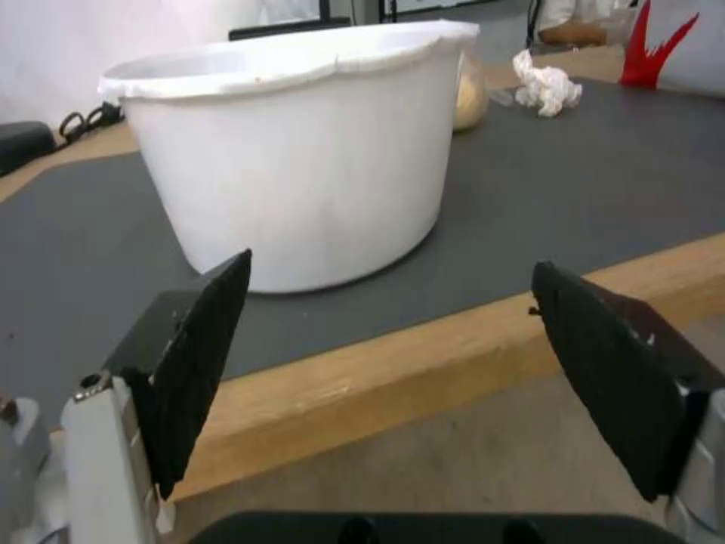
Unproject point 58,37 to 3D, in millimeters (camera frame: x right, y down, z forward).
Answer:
(-528, -309, 633)

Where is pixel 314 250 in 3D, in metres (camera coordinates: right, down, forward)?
(-0.024, -0.009, 0.189)

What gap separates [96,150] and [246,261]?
0.528m

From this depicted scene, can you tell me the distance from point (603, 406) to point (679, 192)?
0.250 meters

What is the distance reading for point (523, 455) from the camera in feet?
3.404

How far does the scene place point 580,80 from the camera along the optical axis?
0.586m

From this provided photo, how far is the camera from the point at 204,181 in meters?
0.174

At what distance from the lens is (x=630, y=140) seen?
0.353m

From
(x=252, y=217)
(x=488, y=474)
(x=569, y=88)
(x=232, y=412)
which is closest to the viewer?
(x=232, y=412)

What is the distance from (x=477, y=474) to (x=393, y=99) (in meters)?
1.013

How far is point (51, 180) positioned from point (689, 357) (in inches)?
21.11

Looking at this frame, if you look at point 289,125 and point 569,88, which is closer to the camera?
point 289,125

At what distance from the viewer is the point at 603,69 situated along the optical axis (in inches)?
25.28

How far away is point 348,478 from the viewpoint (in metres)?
1.030

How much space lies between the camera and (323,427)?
16.2cm

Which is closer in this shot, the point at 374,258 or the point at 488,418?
the point at 374,258

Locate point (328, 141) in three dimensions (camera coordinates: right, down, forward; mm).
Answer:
(-15, -44, 162)

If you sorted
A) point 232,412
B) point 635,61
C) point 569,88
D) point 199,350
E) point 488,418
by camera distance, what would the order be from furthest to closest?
point 488,418 > point 635,61 > point 569,88 > point 232,412 > point 199,350

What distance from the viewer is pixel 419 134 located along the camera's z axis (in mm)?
186

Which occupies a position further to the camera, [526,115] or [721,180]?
[526,115]

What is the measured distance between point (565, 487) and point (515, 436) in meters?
0.160

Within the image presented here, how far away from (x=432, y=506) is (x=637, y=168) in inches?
33.07

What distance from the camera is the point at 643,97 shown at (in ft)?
1.532
